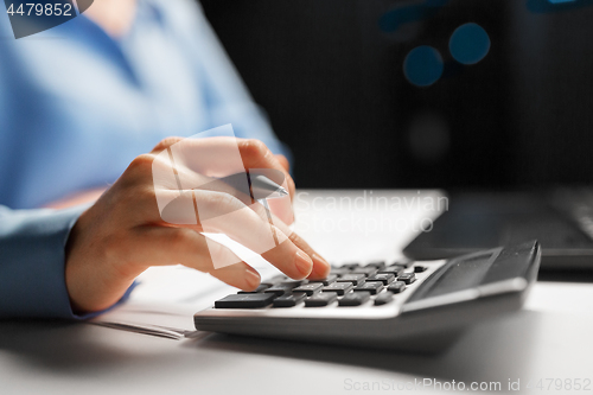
Compute the depth of the black calculator key at (x=246, y=300) in camera coordinates.
(1) 29.2 centimeters
(2) 10.4 centimeters
(3) 17.4 centimeters
(1) 29.2 centimeters

